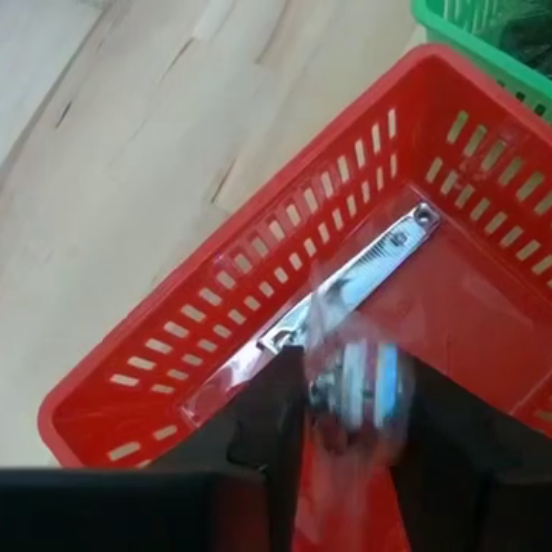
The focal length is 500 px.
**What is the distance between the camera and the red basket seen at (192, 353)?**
Approx. 6.5 in.

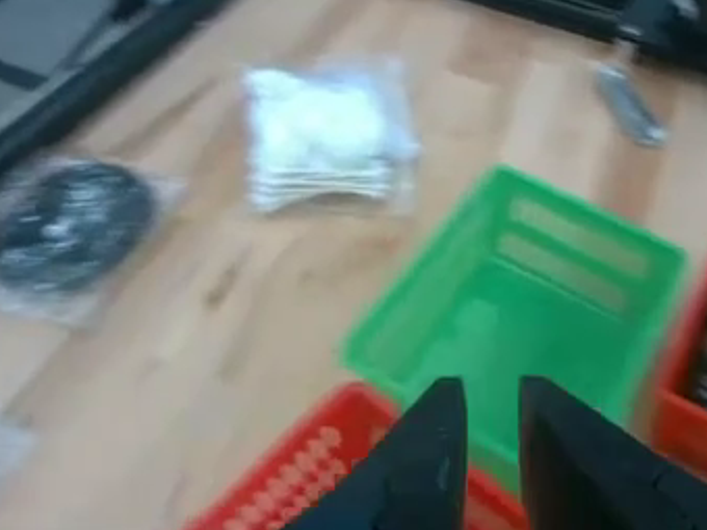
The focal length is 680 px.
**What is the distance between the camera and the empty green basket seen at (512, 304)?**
Approx. 14.8 in.

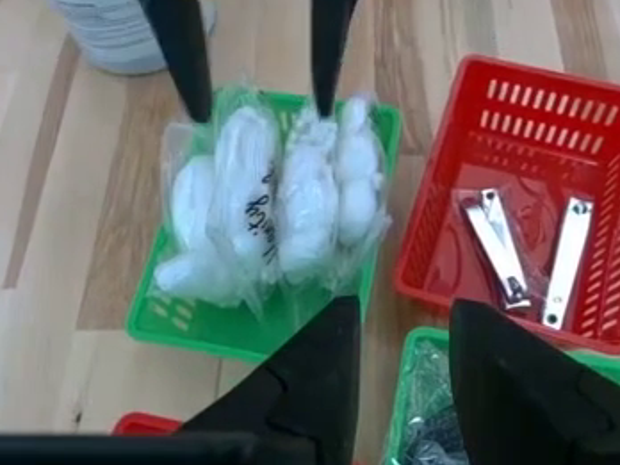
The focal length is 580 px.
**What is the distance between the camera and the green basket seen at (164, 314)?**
Approx. 11.8 in.

